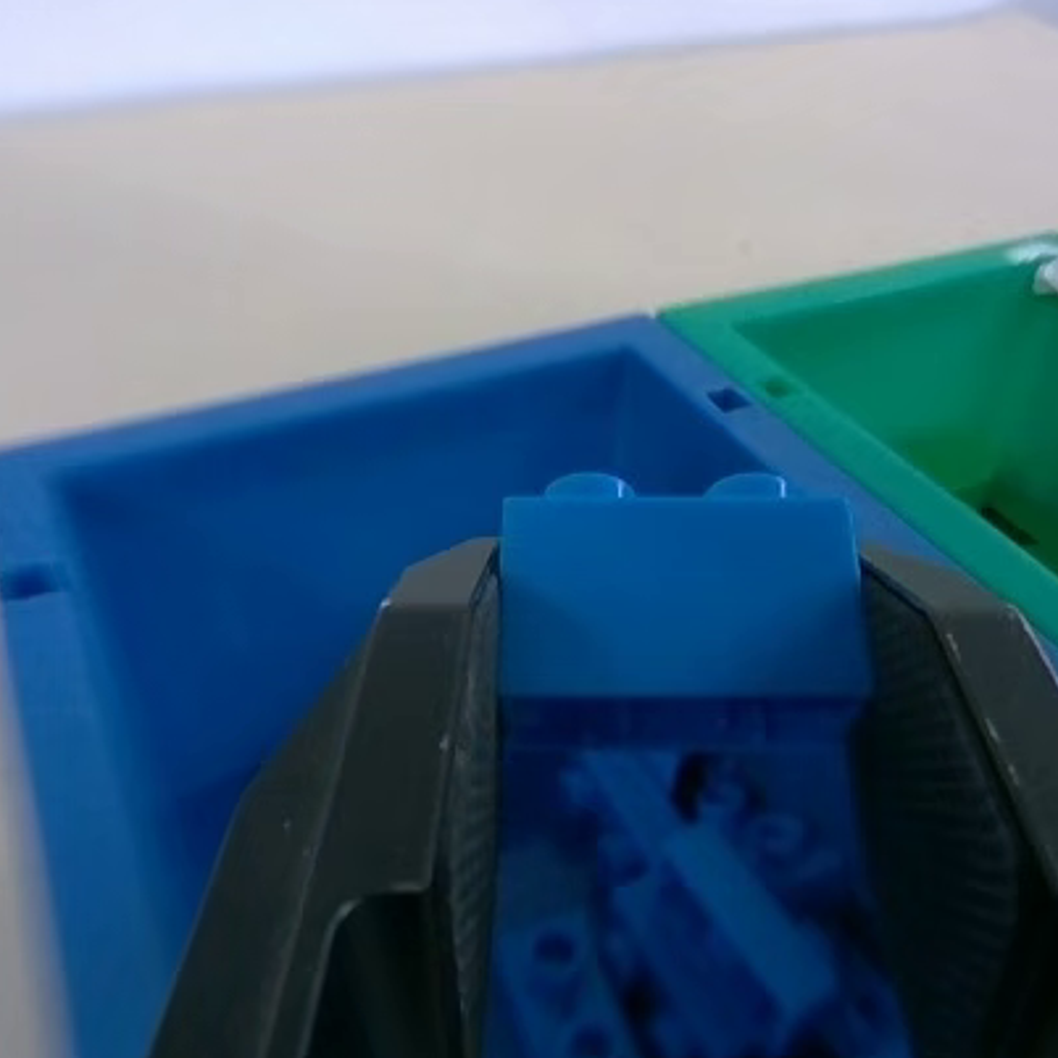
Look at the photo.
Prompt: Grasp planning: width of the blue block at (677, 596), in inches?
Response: 0.8 inches.

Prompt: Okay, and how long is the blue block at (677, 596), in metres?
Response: 0.031 metres.

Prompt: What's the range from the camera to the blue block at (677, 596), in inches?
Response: 3.6 inches.

